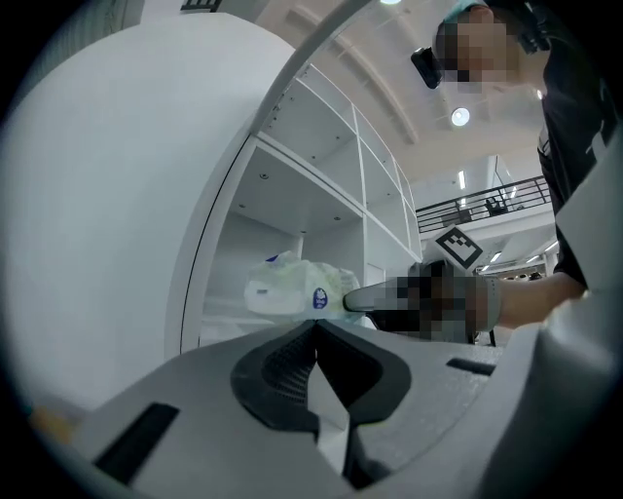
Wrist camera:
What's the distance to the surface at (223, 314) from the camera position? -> 30.7 centimetres
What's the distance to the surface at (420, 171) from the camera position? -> 358.1 centimetres
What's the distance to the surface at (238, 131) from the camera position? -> 15.3 centimetres
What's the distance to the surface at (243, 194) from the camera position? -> 27.5 centimetres
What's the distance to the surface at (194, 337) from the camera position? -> 9.7 centimetres
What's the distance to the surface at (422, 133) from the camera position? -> 276.8 centimetres
